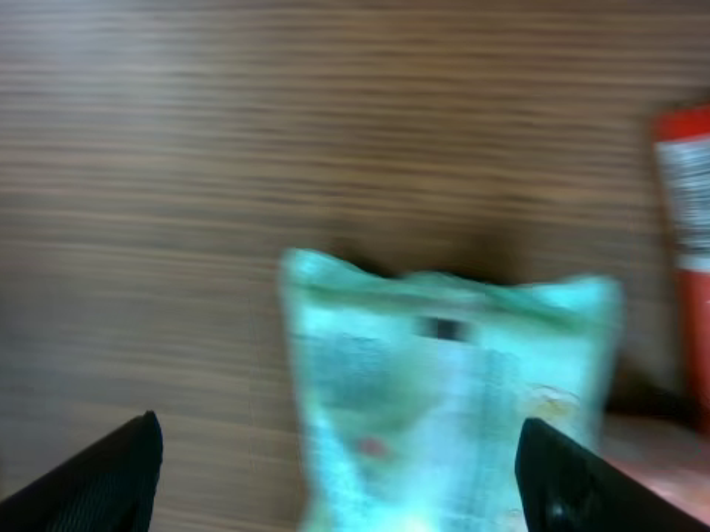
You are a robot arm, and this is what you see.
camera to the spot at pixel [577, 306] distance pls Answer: approximately 117 mm
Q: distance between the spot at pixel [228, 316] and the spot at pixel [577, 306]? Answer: approximately 103 mm
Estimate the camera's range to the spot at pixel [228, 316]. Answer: approximately 156 mm
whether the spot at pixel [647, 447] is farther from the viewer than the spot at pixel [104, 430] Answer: nope
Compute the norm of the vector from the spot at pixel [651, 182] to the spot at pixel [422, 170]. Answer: approximately 59 mm
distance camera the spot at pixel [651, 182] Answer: approximately 125 mm
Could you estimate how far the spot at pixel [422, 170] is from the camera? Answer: approximately 132 mm
